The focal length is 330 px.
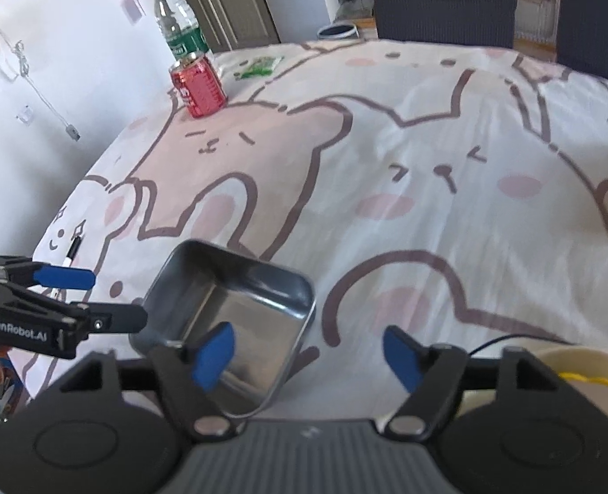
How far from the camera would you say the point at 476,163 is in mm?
309

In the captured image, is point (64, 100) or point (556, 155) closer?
point (556, 155)

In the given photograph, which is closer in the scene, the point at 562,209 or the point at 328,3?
the point at 562,209

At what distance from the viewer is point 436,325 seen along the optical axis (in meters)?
0.238

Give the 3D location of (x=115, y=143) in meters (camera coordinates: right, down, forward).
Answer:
(-0.370, -0.205, 0.554)

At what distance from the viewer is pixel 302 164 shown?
1.209 ft

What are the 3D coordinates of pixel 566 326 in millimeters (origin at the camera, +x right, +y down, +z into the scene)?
(213, 62, 202)

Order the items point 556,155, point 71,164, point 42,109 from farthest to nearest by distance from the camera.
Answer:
point 71,164 > point 42,109 > point 556,155

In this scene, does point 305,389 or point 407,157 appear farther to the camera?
point 407,157

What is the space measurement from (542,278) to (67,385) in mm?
312

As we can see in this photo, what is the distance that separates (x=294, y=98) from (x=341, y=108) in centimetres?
8.3

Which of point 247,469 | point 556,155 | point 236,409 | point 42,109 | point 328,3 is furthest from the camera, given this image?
point 328,3

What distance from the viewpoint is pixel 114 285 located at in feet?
1.146

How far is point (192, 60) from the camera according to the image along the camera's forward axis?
0.425 meters

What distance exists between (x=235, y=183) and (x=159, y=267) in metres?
0.131

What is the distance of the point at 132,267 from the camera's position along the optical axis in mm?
354

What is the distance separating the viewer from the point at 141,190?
431mm

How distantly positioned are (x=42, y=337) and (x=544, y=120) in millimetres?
533

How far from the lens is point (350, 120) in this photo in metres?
0.392

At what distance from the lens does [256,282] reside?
0.902 ft

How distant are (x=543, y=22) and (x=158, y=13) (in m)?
1.953

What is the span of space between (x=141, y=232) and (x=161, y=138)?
0.201 metres

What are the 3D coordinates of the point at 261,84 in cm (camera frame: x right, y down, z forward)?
(-7.1, -26.8, 50.2)
